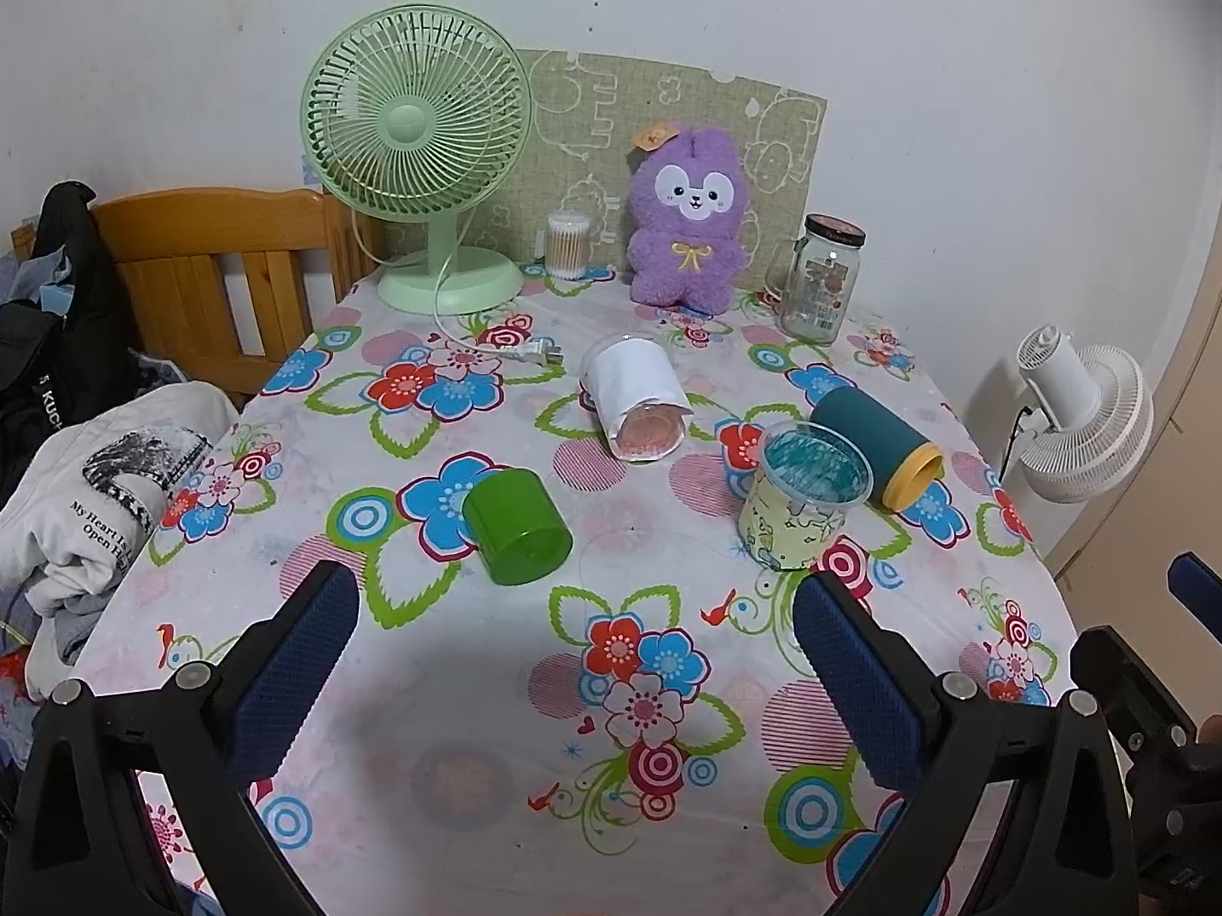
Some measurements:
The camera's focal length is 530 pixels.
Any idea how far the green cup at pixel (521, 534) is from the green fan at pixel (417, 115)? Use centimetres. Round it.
They're about 36 centimetres apart.
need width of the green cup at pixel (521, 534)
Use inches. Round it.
Around 2 inches across.
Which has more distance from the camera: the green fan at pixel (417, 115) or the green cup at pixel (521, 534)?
The green fan is the farther one.
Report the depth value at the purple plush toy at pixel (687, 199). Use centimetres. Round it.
It's about 55 centimetres away.
